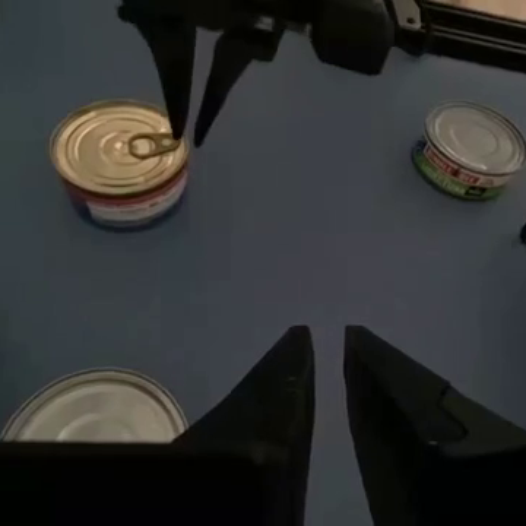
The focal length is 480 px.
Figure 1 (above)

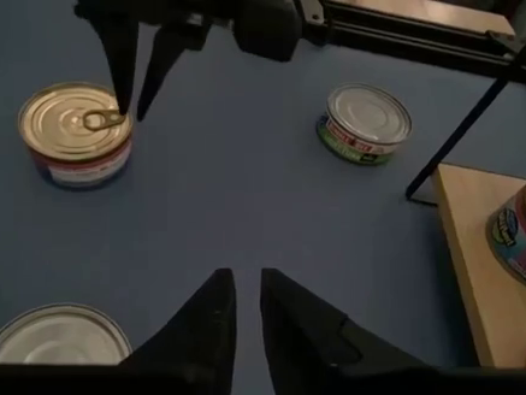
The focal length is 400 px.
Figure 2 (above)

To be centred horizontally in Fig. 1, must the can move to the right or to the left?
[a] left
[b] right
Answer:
[b] right
